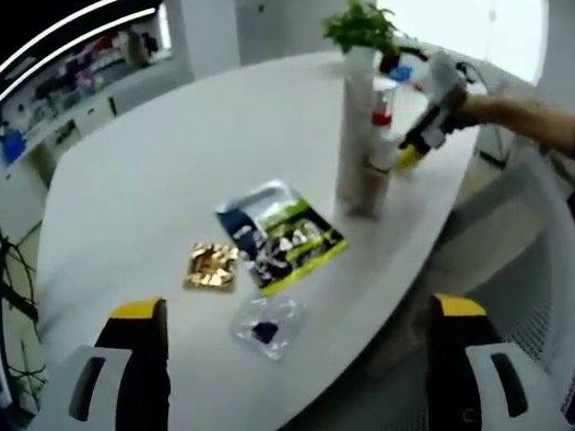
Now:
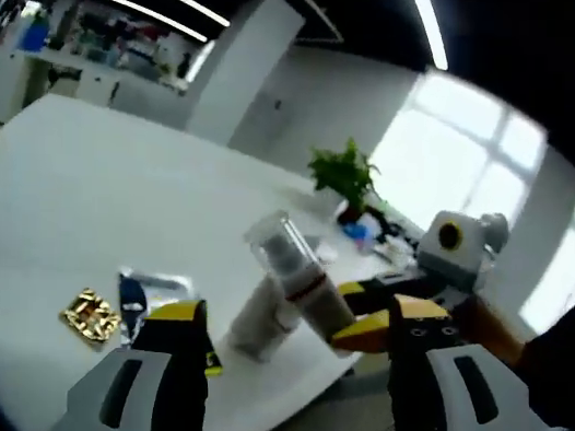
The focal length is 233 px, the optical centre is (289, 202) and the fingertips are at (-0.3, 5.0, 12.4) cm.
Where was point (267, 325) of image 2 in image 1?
[365, 175]
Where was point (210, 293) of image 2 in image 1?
[302, 180]
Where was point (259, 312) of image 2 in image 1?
[353, 164]
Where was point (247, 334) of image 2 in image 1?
[352, 194]
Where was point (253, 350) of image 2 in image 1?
[364, 210]
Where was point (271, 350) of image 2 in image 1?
[381, 199]
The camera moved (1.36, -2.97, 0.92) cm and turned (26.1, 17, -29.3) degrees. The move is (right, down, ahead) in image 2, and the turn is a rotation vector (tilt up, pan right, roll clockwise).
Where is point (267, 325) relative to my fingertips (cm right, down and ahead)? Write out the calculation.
Same point in image 1: (365, 175)
Lens distortion: too large to triangulate
Estimated depth ≈ 24.1 cm
Right of the camera ≈ -2.6 cm
Down from the camera ≈ 14.2 cm
From the fingertips = (right, down, depth) - fingertips = (-2.6, 14.2, 24.1) - (-0.3, 5.0, 12.4) = (-2.3, 9.2, 11.7) cm
Between the fingers? no
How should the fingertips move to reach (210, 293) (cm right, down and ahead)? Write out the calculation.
Same point in image 1: (302, 180)
Lens distortion: too large to triangulate
Estimated depth ≈ 31.9 cm
Right of the camera ≈ -12.0 cm
Down from the camera ≈ 13.9 cm
From the fingertips = (right, down, depth) - fingertips = (-12.0, 13.9, 31.9) - (-0.3, 5.0, 12.4) = (-11.7, 8.9, 19.5) cm
Between the fingers? no
